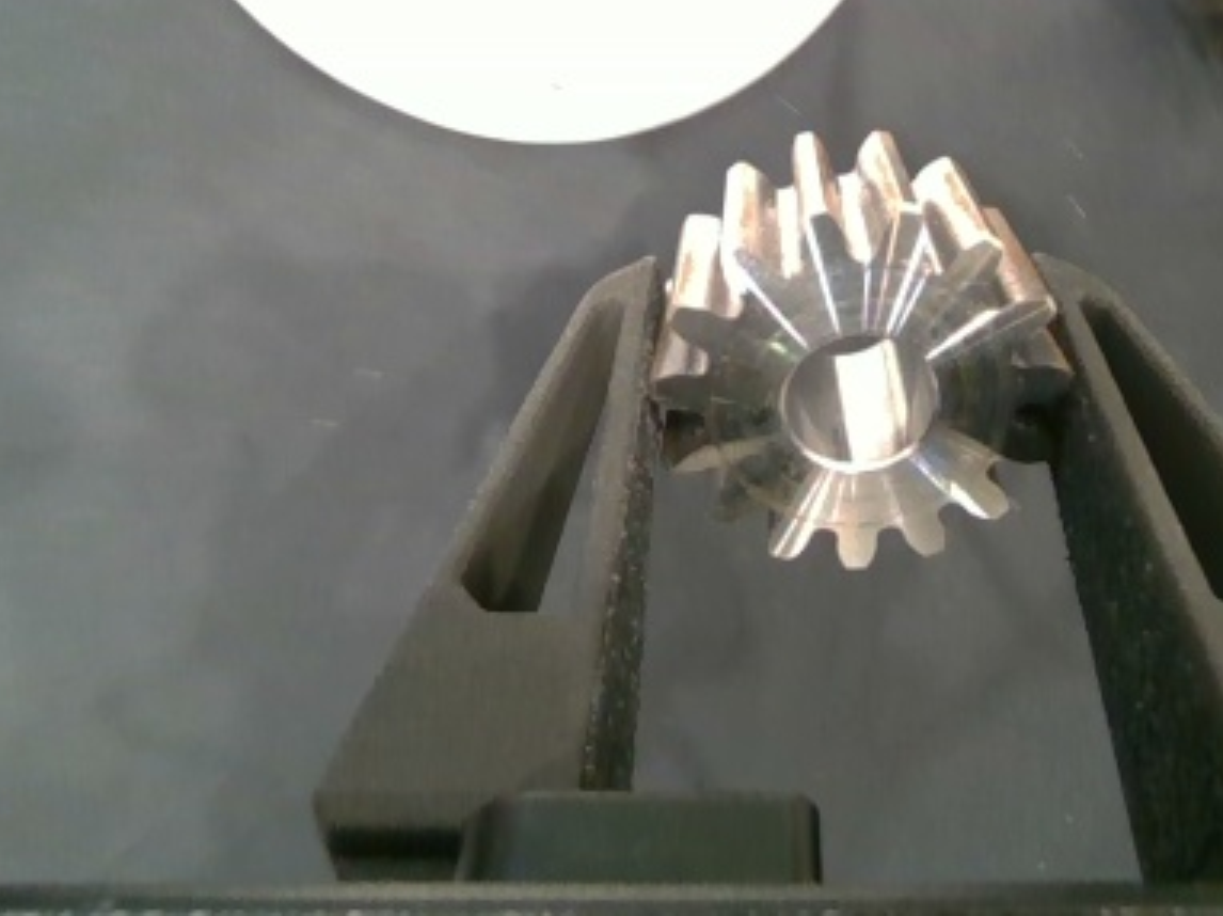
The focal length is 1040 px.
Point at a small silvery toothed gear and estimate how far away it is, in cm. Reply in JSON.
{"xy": [862, 353], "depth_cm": 10.6}
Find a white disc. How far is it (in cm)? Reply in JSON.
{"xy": [549, 8], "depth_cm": 18.8}
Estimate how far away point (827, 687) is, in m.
0.24
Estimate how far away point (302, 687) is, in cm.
24.0
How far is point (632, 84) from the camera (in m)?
0.19
